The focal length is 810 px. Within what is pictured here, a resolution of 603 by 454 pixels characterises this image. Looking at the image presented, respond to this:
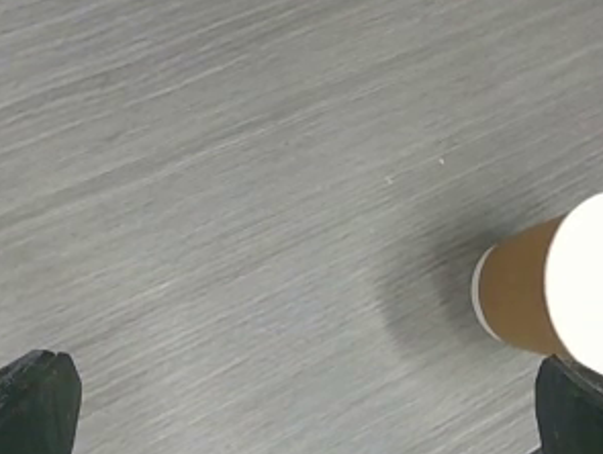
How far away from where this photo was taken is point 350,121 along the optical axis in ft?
1.427

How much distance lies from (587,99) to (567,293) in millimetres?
174

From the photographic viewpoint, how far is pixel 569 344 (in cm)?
35.6

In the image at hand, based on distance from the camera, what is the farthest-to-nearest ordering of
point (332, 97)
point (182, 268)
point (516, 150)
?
point (516, 150), point (332, 97), point (182, 268)

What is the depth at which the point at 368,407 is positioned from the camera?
1.378 ft

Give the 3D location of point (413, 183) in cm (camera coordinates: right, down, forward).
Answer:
(6.2, -2.4, 44.3)

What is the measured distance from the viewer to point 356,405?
418 mm

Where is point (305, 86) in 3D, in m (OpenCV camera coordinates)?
(0.002, -0.073, 0.429)

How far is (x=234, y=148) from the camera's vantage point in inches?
16.27

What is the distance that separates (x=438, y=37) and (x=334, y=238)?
132 mm

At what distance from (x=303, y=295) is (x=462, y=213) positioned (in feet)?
0.345

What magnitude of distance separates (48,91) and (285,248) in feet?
0.453

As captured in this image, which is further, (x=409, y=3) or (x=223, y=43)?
(x=409, y=3)

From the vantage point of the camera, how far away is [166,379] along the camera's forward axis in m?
0.390

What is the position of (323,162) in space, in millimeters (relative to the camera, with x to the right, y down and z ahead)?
(12, -34, 428)

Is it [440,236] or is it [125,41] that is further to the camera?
[440,236]

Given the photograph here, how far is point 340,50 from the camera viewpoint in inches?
17.25

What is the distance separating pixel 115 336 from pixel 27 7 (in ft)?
0.532

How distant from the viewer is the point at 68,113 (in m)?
0.390

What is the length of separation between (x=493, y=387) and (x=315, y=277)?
0.122m

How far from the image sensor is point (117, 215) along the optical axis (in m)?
0.391

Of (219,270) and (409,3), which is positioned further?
(409,3)

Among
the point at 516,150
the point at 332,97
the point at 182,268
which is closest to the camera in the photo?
the point at 182,268
